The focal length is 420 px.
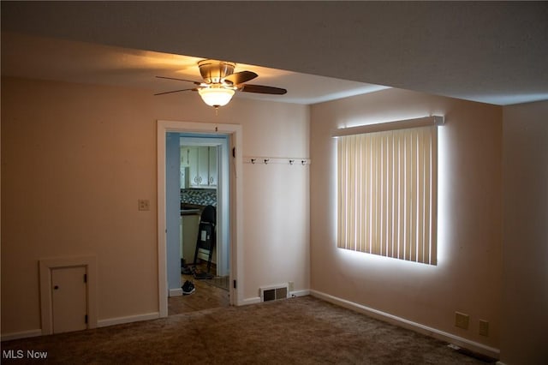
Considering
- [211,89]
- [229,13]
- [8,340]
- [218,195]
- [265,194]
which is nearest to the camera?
[229,13]

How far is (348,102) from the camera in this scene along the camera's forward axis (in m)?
4.76

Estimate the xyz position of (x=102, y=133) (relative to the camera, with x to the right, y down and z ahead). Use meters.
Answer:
(-1.68, -0.48, 4.12)

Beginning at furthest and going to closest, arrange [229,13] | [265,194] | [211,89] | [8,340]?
1. [265,194]
2. [8,340]
3. [211,89]
4. [229,13]

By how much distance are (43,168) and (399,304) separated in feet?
11.9

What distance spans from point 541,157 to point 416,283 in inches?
64.8

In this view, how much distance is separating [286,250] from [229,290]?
0.96 metres

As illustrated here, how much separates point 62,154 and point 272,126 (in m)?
2.28

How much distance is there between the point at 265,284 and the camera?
196 inches

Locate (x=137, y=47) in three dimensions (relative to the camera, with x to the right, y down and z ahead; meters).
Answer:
(-0.57, -0.56, 1.76)

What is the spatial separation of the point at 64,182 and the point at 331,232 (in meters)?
2.91

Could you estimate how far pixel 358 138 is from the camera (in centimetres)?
457

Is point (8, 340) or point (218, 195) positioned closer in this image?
point (8, 340)

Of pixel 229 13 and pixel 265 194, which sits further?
pixel 265 194

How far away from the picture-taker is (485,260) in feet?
11.3

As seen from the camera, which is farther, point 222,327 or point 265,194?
point 265,194

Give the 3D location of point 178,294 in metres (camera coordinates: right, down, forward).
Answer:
(-1.21, 1.41, 5.34)

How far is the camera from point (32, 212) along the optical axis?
12.6 feet

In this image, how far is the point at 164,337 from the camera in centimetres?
387

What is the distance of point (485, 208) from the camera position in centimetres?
346

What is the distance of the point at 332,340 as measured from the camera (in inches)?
148

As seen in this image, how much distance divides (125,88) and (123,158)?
69 centimetres

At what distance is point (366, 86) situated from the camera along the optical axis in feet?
13.6
